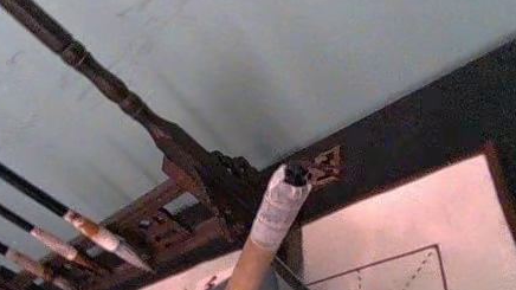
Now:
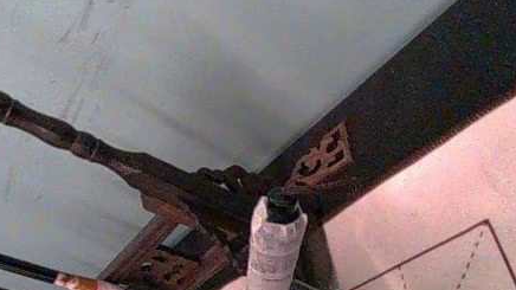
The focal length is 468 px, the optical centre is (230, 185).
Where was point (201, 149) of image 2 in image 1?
[209, 138]
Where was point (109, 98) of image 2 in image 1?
[144, 75]
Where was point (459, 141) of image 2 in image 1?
[430, 180]
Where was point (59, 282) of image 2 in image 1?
[68, 217]
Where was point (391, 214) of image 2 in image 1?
[361, 228]
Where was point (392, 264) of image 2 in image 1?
[352, 267]
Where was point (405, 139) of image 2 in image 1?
[387, 170]
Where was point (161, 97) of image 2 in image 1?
[189, 86]
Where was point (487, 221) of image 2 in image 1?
[436, 246]
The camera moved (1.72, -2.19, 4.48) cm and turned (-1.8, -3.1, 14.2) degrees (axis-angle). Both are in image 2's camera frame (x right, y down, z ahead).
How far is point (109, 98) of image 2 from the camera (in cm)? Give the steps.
Match in image 1: (144, 75)
Lens distortion: small
Corrected for the turn = (144, 75) rotated by (1.8, 3.1, -14.2) degrees = (143, 82)
Parallax in x = 143 - 109 = 34 px
Pixels from centre = 143 - 230 = -87 px
Depth = (focal length * move right - pixels from centre * move ahead) / parallax = (468 * 1.72 - (-87) * 4.48) / 34 = (804.96 - (-389.76)) / 34 = 1194.72 / 34 = 35.1 cm
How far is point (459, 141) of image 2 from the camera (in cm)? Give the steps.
Match in image 1: (430, 180)
Lens distortion: small
Corrected for the turn = (430, 180) rotated by (1.8, 3.1, -14.2) degrees = (452, 112)
Parallax in y = 112 - 141 = -29 px
Pixels from centre = 112 - 185 = -73 px
Depth = (focal length * move down - pixels from centre * move ahead) / parallax = (468 * (-2.19) - (-73) * 4.48) / (-29) = (-1024.92 - (-327.04)) / (-29) = -697.88 / (-29) = 24.1 cm
